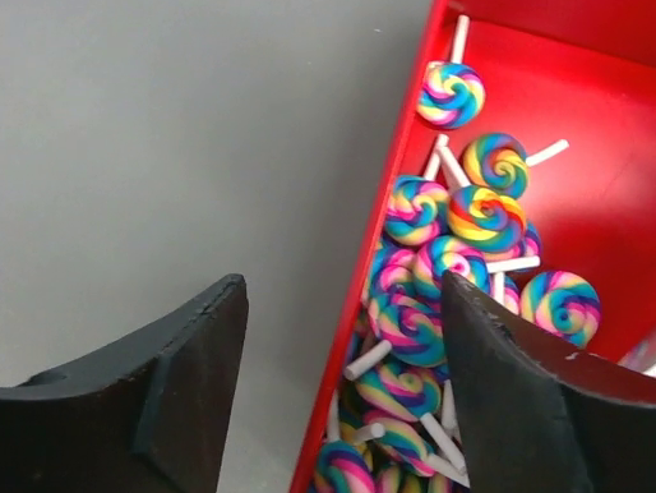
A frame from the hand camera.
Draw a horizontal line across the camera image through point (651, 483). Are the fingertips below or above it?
above

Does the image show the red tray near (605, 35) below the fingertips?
no

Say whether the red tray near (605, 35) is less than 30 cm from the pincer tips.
yes

